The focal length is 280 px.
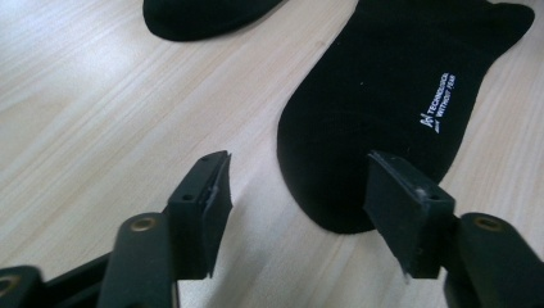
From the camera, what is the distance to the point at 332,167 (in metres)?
0.11

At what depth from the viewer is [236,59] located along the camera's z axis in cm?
16.6

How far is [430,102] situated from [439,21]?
0.08 meters

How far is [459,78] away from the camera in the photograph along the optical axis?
0.16 metres

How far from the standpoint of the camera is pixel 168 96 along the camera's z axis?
0.500 ft

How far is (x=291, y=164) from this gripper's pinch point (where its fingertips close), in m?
0.02

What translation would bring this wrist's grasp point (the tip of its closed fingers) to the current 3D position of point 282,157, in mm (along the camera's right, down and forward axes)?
(-4, -6, 21)

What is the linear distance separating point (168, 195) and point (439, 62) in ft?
0.54

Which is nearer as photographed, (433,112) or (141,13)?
(433,112)

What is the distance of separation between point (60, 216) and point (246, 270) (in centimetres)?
8.6

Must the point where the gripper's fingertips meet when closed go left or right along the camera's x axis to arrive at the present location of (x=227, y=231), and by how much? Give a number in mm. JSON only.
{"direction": "left", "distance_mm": 29}

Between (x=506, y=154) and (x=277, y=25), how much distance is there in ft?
0.49

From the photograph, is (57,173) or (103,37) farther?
(103,37)

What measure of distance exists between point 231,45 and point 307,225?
0.12 metres

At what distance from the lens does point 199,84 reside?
157 mm

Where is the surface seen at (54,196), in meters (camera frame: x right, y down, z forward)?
(-0.100, 0.020, 0.126)

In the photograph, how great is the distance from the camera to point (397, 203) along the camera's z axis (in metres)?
0.08

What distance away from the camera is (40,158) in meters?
0.14

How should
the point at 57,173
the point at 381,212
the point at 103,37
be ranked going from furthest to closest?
1. the point at 103,37
2. the point at 57,173
3. the point at 381,212

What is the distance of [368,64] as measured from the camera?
6.25 inches

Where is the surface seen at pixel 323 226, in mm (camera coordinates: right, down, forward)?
(23, 32, 122)

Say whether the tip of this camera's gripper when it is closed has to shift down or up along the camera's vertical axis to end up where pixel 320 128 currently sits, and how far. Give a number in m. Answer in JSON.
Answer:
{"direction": "up", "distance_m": 0.019}

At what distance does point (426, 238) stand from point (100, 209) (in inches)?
5.04

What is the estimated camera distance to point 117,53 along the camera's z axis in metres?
0.17

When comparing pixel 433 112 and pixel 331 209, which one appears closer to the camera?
pixel 331 209

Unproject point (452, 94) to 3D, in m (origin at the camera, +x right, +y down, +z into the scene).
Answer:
(0.098, -0.033, 0.150)

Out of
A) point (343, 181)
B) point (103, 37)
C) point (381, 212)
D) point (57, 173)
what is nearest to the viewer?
point (381, 212)
